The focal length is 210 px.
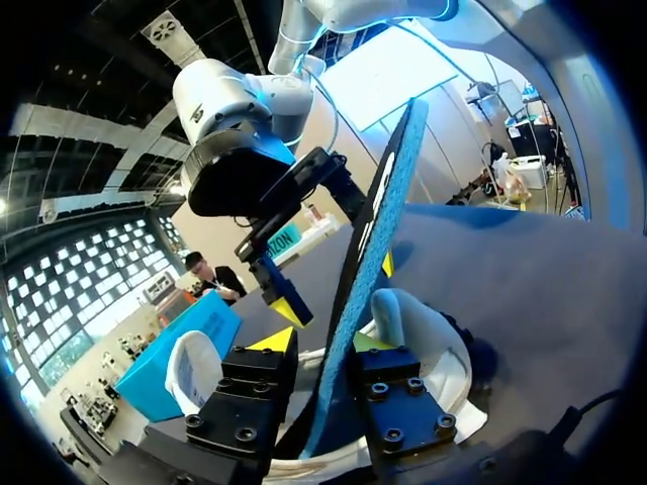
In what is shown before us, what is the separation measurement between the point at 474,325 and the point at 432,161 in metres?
2.285

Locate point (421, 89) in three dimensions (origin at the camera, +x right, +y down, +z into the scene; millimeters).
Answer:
(793, -1263, 1217)

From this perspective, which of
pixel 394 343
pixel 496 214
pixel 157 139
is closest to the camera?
pixel 394 343

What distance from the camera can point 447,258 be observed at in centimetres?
27.7

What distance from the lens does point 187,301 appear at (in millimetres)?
3042

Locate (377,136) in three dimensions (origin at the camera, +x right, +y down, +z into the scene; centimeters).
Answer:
(53.5, -106.0, 180.1)

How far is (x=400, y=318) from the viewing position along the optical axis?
0.097 m

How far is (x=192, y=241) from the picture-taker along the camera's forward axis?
230.7 centimetres

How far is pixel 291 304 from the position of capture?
186mm

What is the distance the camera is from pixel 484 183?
5.920 ft

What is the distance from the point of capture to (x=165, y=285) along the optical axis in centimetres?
286.1

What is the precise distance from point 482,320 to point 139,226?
8.683 meters

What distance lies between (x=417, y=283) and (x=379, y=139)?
1.920m

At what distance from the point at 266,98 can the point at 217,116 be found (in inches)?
4.35

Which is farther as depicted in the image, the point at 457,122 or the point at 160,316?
the point at 160,316

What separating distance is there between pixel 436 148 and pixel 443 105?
570mm

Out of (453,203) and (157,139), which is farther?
(157,139)

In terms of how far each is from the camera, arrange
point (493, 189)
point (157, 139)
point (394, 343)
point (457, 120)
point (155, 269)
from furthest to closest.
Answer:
point (155, 269) > point (157, 139) > point (457, 120) > point (493, 189) > point (394, 343)

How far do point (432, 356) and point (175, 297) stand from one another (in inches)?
150.71

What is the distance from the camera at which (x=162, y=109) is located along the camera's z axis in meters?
3.146

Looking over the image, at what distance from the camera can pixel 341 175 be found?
16.8cm

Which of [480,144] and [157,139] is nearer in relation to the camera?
[480,144]

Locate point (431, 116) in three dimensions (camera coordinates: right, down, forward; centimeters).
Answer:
(119.4, -142.9, 178.3)
